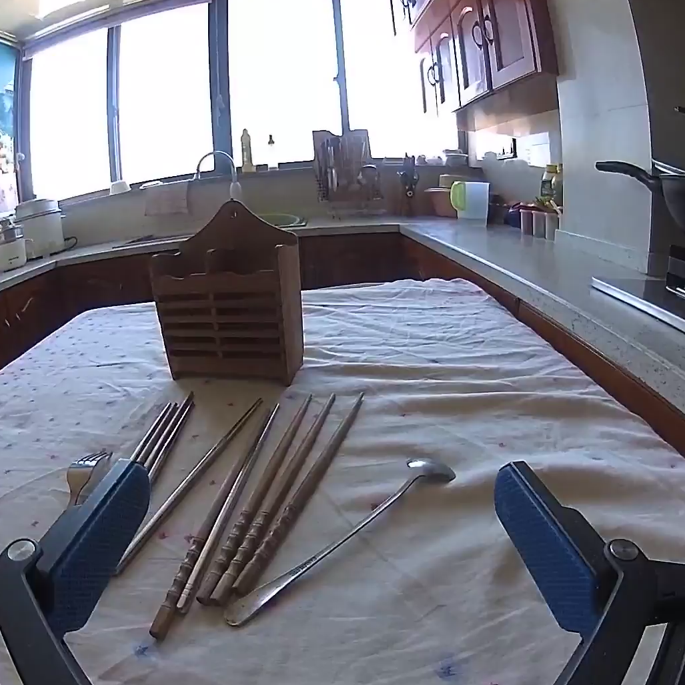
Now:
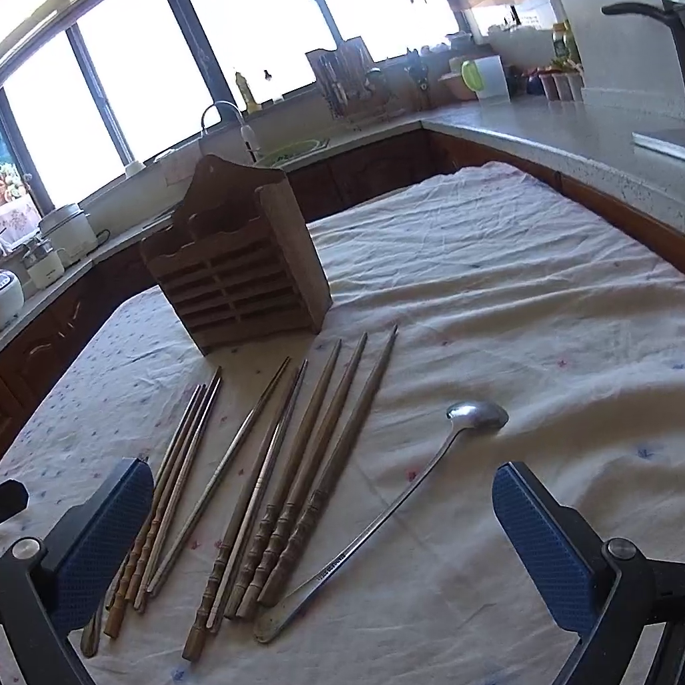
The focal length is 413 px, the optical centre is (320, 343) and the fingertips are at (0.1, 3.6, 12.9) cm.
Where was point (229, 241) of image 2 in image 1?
[237, 282]
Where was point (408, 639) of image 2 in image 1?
[373, 628]
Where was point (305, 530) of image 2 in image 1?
[278, 535]
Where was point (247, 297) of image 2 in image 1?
[235, 337]
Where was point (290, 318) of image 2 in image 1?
[266, 366]
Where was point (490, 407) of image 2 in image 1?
[441, 465]
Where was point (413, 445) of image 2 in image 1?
[374, 484]
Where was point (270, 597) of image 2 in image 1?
[244, 586]
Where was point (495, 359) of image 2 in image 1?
[446, 433]
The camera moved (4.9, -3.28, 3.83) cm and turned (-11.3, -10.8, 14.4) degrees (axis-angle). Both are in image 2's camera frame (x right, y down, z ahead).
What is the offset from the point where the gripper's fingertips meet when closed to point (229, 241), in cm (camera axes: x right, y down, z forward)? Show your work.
Match in image 1: (237, 282)
Lens distortion: small
Corrected for the turn = (237, 282) rotated by (11.3, 10.8, -14.4) degrees = (290, 212)
Shift in x = 290 − 229 = 61 px
Pixels from centre = 290 − 320 = -30 px
Depth = (focal length × move right − pixels from centre × move ahead) / shift = (413 × 4.9 − (-30) × 3.83) / 61 = (2023.7 − (-114.9)) / 61 = 2138.6 / 61 = 35.1 cm
Right of the camera ≈ -8.1 cm
Down from the camera ≈ -9.1 cm
Offset = (right, down, depth) − fingertips = (-8.1, -9.1, 35.1) − (0.1, 3.6, 12.9) = (-8.2, -12.7, 22.2) cm
Between the fingers? no
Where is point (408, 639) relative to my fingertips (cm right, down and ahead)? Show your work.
Match in image 1: (373, 628)
Lens distortion: too large to triangulate
Depth by eye ≈ 13.4 cm
Right of the camera ≈ 3.6 cm
Down from the camera ≈ 12.1 cm
Offset = (right, down, depth) − fingertips = (3.6, 12.1, 13.4) − (0.1, 3.6, 12.9) = (3.5, 8.5, 0.5) cm
Between the fingers? no
